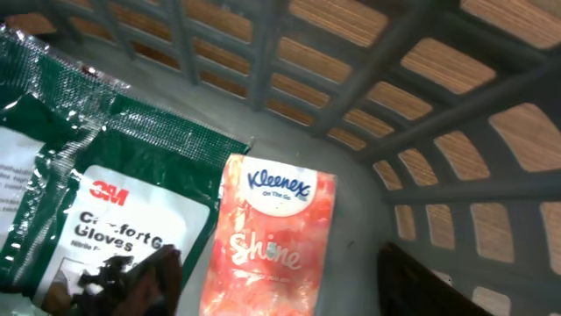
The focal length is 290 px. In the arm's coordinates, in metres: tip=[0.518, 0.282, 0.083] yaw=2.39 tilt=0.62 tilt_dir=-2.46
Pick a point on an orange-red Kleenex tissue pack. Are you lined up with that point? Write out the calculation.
Orange-red Kleenex tissue pack: at (273, 233)
Where the gripper would land, going straight down: (271, 245)
Gap right in the image ≈ 0.001 m
Gap up in the image ≈ 0.006 m
Image right, in the arm's axes = (cos(yaw), sin(yaw)) = (cos(2.39), sin(2.39)) = (-0.731, 0.683)
Image up, in the arm's axes = (-sin(yaw), cos(yaw)) = (-0.683, -0.731)
Move = gap right × image right + gap up × image up = 0.001 × (-0.731, 0.683) + 0.006 × (-0.683, -0.731) = (-0.005, -0.004) m
Goal = tip + move = (0.518, 0.282) + (-0.005, -0.004) = (0.513, 0.278) m
Distance to move = √((-0.005)² + (-0.004)²) = 0.006 m
Lined up (within 0.02 m)? 0.006 < 0.02, so yes
